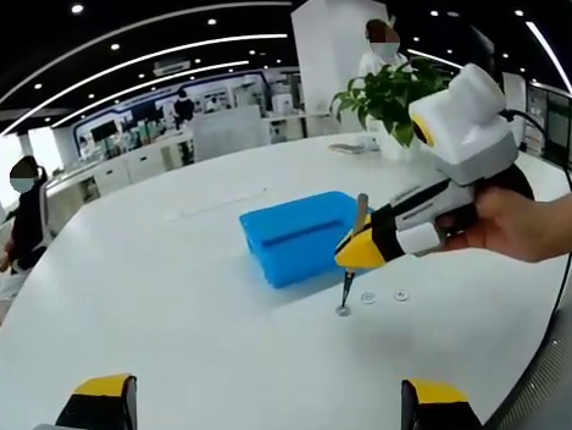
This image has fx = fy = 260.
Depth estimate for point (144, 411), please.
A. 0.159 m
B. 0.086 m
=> A. 0.159 m
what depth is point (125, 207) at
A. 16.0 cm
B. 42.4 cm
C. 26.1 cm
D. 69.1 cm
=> D. 69.1 cm
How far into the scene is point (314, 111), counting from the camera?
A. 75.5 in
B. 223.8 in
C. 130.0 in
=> C. 130.0 in
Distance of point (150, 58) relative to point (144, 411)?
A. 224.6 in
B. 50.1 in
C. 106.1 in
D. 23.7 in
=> A. 224.6 in
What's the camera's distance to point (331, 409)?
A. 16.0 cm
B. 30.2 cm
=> A. 16.0 cm
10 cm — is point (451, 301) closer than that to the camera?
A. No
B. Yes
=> A. No
